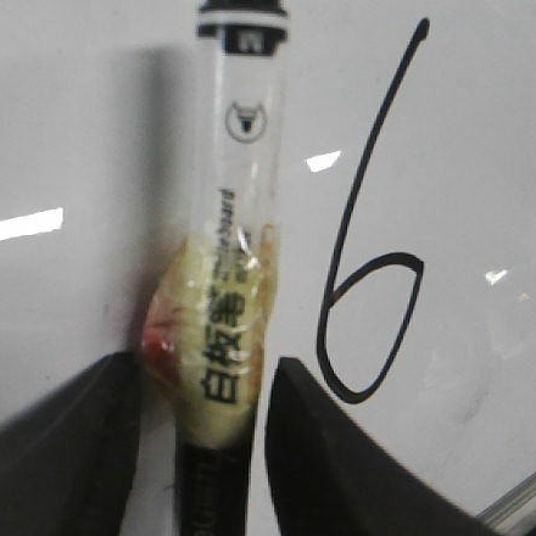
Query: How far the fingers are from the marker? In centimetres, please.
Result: 2.3 cm
